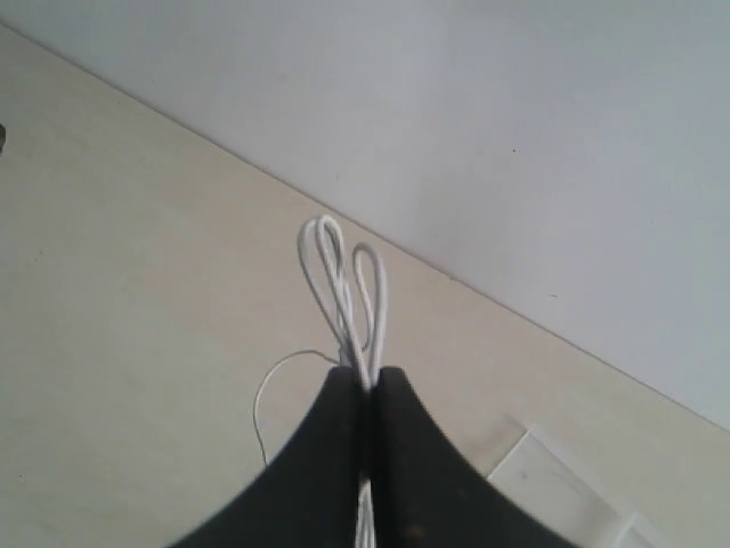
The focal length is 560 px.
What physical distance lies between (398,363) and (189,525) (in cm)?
20.8

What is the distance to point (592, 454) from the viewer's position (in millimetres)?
475

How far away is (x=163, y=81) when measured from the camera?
0.67 meters

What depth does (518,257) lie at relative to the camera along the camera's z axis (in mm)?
528

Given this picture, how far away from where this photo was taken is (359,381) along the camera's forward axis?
4.21 inches

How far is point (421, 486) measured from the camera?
0.242ft

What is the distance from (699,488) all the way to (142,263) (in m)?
0.53

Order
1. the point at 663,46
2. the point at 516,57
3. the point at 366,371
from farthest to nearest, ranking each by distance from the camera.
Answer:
1. the point at 516,57
2. the point at 663,46
3. the point at 366,371

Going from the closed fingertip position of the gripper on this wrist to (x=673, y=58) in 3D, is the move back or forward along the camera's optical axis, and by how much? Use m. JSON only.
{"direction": "forward", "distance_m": 0.249}

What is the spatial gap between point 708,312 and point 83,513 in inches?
19.11

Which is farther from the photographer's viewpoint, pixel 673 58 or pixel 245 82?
pixel 245 82

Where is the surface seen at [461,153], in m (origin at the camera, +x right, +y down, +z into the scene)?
(0.086, -0.087, 0.495)

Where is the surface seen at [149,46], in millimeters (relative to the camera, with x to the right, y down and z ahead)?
(-243, -234, 646)

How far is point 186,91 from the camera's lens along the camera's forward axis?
0.66 meters

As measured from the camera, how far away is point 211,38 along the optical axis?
58.8 centimetres

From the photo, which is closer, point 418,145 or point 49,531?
point 49,531

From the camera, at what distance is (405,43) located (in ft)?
1.52

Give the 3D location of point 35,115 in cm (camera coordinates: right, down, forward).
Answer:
(-37.2, -15.5, 64.4)

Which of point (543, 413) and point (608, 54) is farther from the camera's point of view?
point (543, 413)

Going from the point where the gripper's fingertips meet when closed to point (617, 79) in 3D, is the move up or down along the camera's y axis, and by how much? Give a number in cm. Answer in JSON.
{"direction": "up", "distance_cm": 15.2}

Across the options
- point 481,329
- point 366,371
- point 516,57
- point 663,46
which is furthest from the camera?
point 481,329

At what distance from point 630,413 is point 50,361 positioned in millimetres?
495

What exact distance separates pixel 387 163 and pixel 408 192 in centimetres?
3.5

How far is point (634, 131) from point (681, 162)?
1.50 inches

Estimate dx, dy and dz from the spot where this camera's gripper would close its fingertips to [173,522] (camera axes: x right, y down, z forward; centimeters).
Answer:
(-12.8, 15.1, 26.5)

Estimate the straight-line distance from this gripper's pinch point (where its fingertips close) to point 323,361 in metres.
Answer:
0.38

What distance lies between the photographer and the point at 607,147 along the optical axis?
1.384ft
